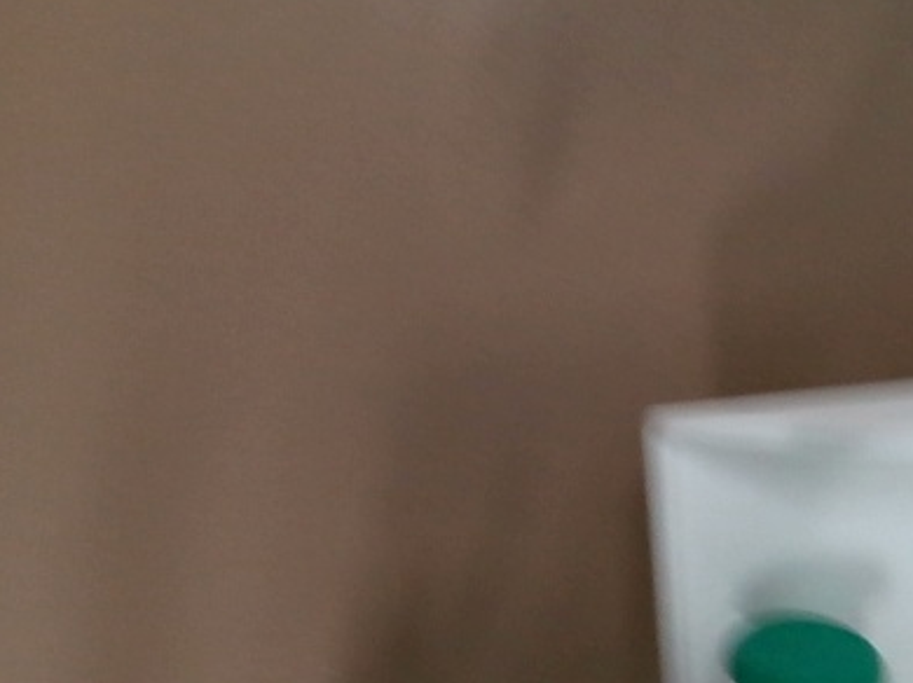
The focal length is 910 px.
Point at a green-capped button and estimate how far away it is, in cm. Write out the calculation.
Location: (806, 667)
Edges: (729, 665), (881, 665)
Apparent size = 881 − 729 = 152 px
True size ≈ 3.8 cm
Depth = focal length × true size ÷ apparent size = 910 × 3.8 ÷ 152 = 22.8 cm
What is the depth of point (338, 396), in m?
0.316
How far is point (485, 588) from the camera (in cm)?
33.6
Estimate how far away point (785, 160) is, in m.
0.291
